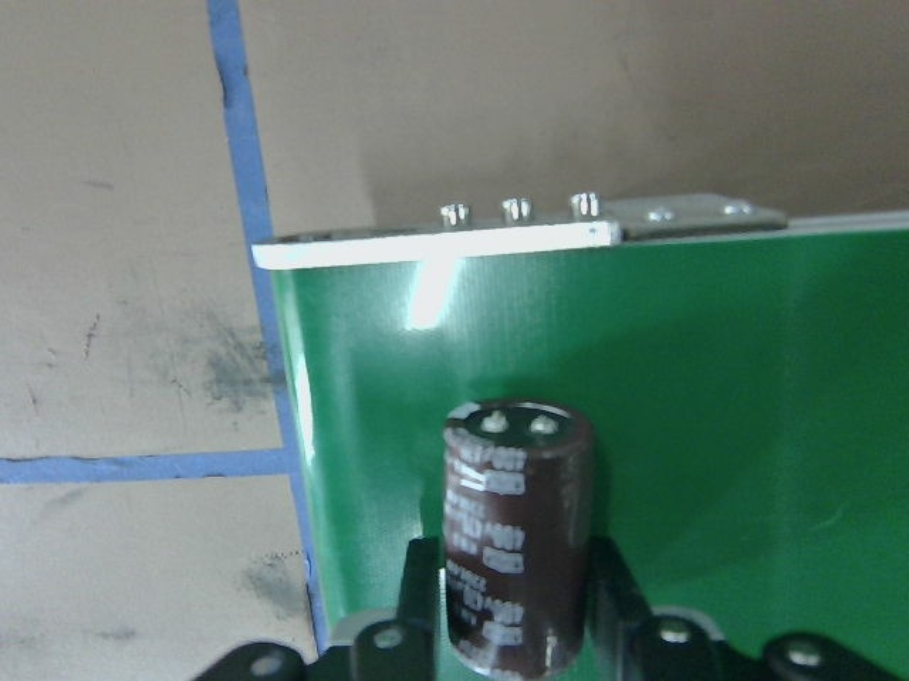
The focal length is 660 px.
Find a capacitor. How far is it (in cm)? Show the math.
Position in the image: (519, 454)
Opposite edges: (444, 538), (586, 540)
Apparent size = √((586 - 444)² + (540 - 538)²) = 142 px
True size ≈ 3.0 cm
Distance from the camera = focal length × true size / apparent size = 660 × 3.0 / 142 = 13.9 cm
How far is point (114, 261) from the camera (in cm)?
22.7
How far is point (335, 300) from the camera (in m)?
0.15
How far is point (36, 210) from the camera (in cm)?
22.6
